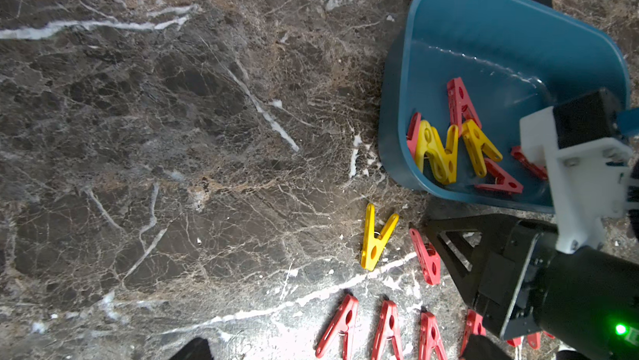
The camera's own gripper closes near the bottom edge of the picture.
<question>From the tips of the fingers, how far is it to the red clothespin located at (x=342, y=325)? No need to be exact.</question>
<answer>6in.</answer>
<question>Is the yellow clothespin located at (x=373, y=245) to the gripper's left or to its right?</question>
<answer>Right.</answer>
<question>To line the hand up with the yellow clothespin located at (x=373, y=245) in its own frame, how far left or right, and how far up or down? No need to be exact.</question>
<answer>Right: 1in; down: 2in.</answer>
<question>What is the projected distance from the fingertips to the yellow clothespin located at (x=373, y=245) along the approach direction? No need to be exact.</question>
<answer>5in.</answer>
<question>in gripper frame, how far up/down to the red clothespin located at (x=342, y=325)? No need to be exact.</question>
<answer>Down: 4in.</answer>
